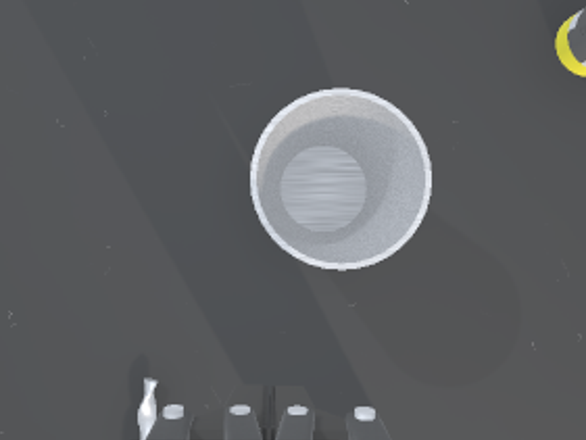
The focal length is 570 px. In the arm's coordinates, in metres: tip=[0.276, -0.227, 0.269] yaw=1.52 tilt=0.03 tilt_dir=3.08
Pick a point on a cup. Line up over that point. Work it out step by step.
Cup: at (340, 178)
Going straight down, the gripper lands at: (270, 304)
Error right in the picture: about 0.045 m
Error up in the picture: about 0.082 m
Picture right, in the arm's axes = (cos(yaw), sin(yaw)) = (cos(1.52), sin(1.52)) = (0.051, 0.999)
Picture up, in the arm's axes = (-sin(yaw), cos(yaw)) = (-0.999, 0.051)
Move = error right * picture right + error up * picture up = 0.045 * (0.051, 0.999) + 0.082 * (-0.999, 0.051) = (-0.080, 0.049) m
New position = tip + move = (0.276, -0.227) + (-0.080, 0.049) = (0.196, -0.178) m
Length of the move = sqrt((-0.080)^2 + 0.049^2) = 0.094 m
Lined up already (within 0.02 m)? 0.094 >= 0.02, so no
